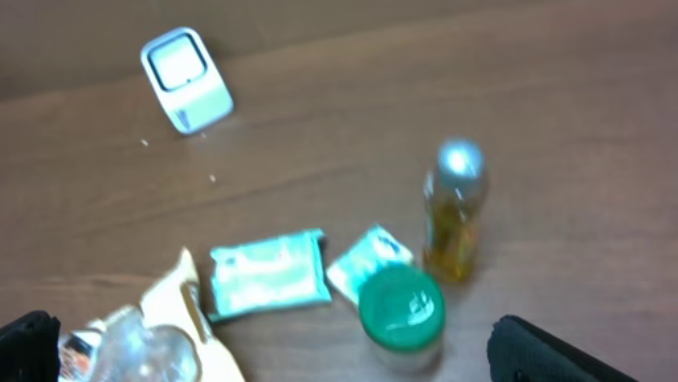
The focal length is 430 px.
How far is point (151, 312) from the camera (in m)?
0.421
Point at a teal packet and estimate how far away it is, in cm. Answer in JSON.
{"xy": [269, 271], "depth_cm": 43.9}
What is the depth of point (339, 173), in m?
0.519
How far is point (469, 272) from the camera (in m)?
0.407
